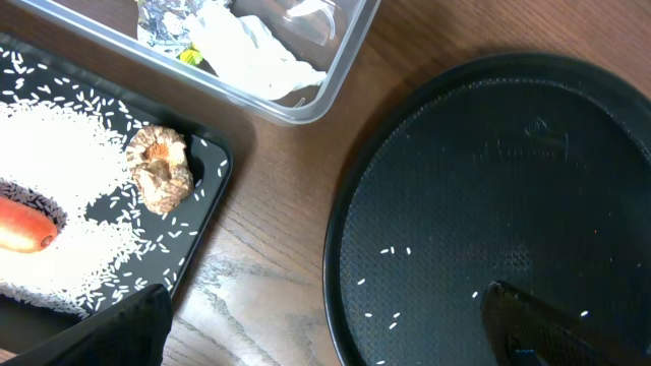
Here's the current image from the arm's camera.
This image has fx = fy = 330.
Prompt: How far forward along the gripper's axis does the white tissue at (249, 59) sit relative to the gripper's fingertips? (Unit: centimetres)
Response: It's 18.7cm.

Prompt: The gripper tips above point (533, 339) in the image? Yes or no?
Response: Yes.

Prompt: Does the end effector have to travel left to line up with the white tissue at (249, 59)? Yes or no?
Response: Yes.

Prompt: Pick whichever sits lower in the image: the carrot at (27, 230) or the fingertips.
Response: In the image, the fingertips appear lower than the carrot at (27, 230).

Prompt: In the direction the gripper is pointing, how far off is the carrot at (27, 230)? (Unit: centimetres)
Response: Approximately 11.9cm.

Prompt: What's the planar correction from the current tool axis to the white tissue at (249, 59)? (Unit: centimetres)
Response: Go 5.8cm to the left and 4.8cm up.

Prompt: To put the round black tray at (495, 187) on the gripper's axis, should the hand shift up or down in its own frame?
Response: You'd move down.

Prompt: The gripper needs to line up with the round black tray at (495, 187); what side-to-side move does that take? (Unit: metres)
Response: 0.148m to the right.

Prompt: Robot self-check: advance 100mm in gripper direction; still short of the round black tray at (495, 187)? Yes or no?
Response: Yes.

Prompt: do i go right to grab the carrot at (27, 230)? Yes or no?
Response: No.

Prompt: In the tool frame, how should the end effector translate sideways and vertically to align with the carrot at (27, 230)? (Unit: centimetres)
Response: Move the gripper 20.9cm to the left and 5.7cm down.

